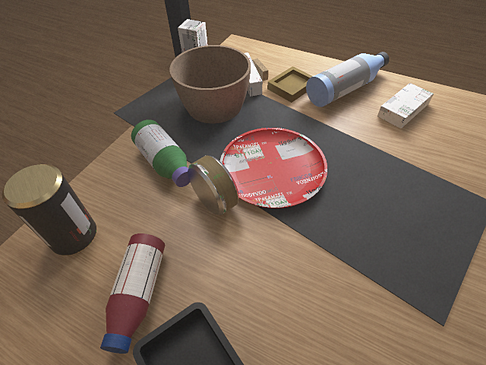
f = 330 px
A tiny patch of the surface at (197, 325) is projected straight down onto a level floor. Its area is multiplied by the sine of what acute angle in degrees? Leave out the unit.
90
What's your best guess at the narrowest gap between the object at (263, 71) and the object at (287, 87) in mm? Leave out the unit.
22
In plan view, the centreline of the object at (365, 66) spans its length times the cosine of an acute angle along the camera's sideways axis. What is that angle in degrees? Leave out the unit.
36
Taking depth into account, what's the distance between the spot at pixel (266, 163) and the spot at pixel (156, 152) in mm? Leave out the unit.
179
